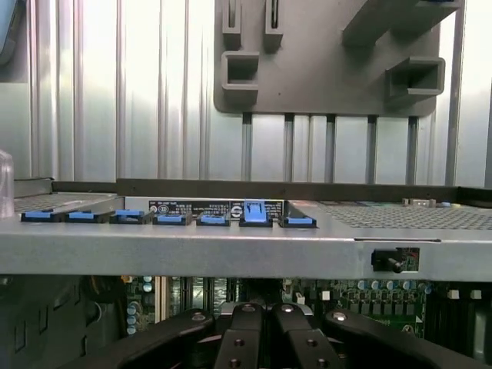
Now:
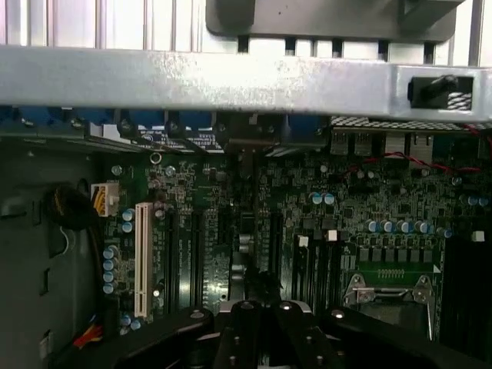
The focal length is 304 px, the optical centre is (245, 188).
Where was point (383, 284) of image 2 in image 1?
hidden
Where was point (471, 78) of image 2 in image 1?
[418, 249]
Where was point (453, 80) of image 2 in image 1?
[405, 252]
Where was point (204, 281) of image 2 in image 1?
hidden
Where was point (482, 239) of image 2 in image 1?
[457, 297]
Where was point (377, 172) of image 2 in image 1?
hidden
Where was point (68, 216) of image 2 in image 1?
[102, 293]
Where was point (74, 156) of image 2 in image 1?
hidden
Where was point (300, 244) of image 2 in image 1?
[298, 303]
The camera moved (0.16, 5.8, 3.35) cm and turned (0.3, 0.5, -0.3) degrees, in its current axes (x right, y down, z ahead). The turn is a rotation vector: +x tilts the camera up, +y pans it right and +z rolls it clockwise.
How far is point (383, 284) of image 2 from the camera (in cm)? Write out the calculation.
Match in image 1: hidden, so can't triangulate
Depth ~ 24.3 cm
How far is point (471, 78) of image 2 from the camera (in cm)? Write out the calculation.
Match in image 1: (418, 249)
Lens distortion: small
Corrected for the turn = (418, 249) rotated by (-0.3, -0.5, 0.3) degrees = (414, 251)
Shift in y = 251 - 78 = 173 px
Pixels from centre = 251 - 188 = 63 px
Depth = (focal length * move down - pixels from centre * move ahead) / shift = (304 * 5.8 - 63 * 3.35) / 173 = (1763.2 - 211.05) / 173 = 1552.15 / 173 = 9.0 cm
